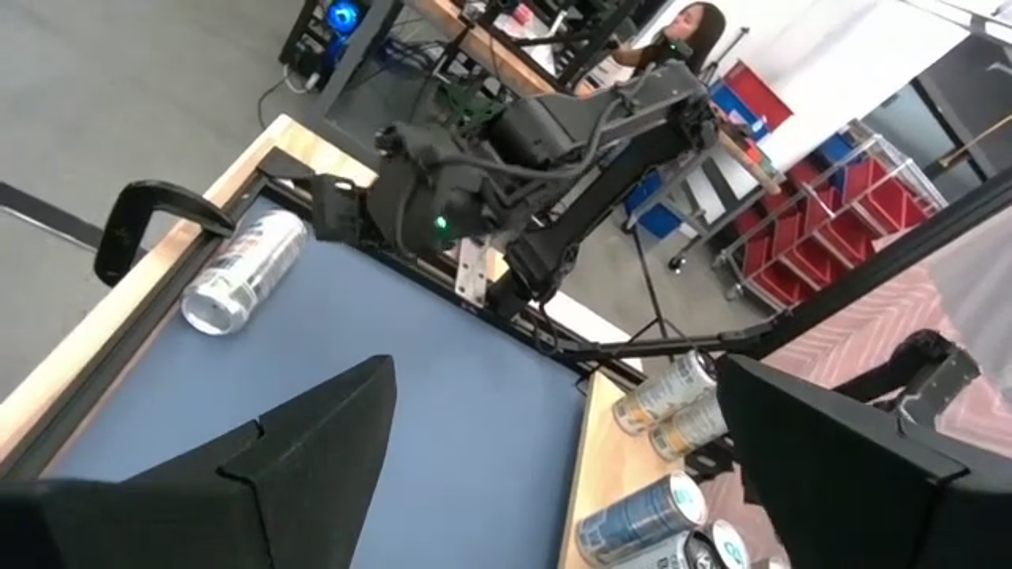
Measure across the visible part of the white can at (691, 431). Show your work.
True span ≈ 5.4 cm
Endpoints: (679, 411), (701, 446)
Span in pixels = √((701 - 679)² + (446 - 411)²) = 41 px
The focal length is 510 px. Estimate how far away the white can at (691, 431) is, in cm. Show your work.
Depth = focal length · true span / span in pixels = 510 · 5.4 / 41 = 67.2 cm
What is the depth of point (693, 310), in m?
3.160
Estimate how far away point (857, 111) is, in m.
3.155
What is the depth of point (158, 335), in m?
0.459
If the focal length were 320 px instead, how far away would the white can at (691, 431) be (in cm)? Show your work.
Depth = focal length · true span / span in pixels = 320 · 5.4 / 41 = 42.1 cm
